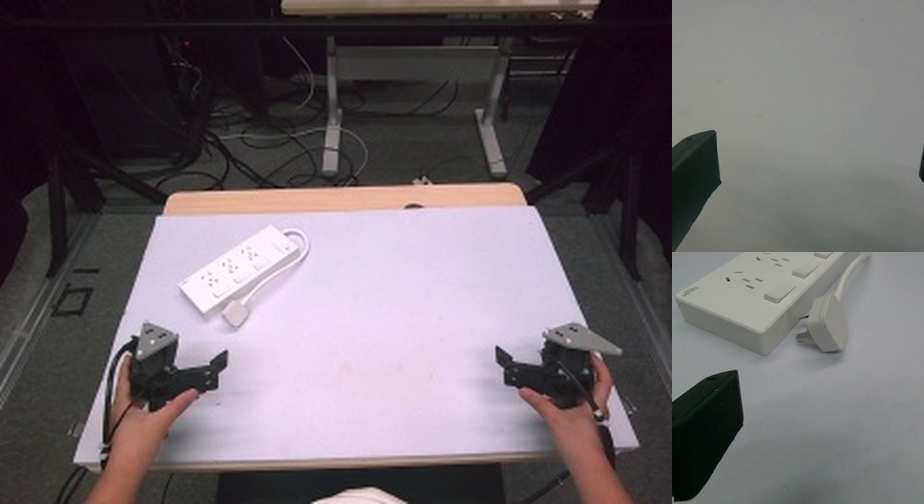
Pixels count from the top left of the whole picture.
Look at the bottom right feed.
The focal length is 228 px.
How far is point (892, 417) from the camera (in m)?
0.157
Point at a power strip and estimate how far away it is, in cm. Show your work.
Location: (750, 294)
Edges: (677, 303), (841, 303)
Apparent span = 841 - 677 = 164 px
Actual span ≈ 13.2 cm
Depth = focal length * actual span / apparent span = 228 * 13.2 / 164 = 18.4 cm
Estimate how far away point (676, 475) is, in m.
0.061
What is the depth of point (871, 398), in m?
0.165
